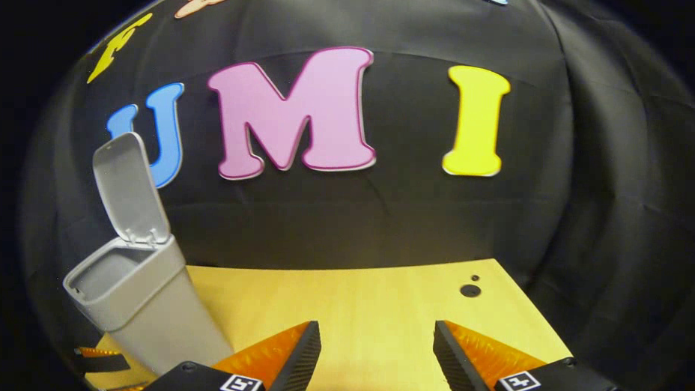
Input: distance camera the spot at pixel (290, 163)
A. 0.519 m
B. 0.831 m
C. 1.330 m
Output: A
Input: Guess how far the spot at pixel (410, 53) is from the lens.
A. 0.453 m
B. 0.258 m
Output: A
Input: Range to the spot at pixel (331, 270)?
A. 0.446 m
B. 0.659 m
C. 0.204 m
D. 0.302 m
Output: B
